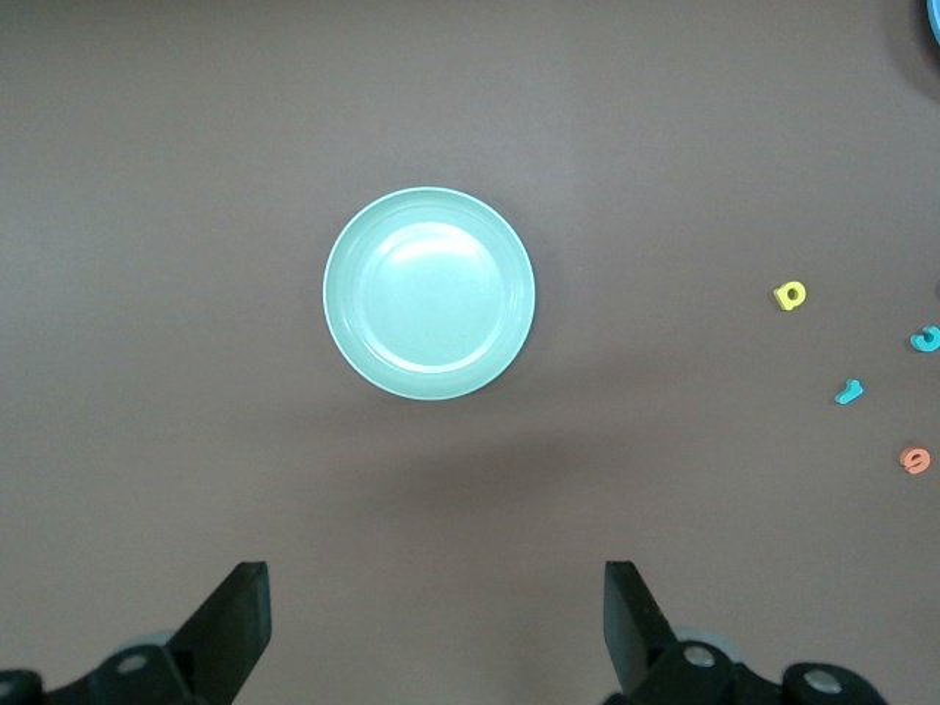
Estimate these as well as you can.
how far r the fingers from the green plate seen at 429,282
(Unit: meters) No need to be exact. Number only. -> 0.41
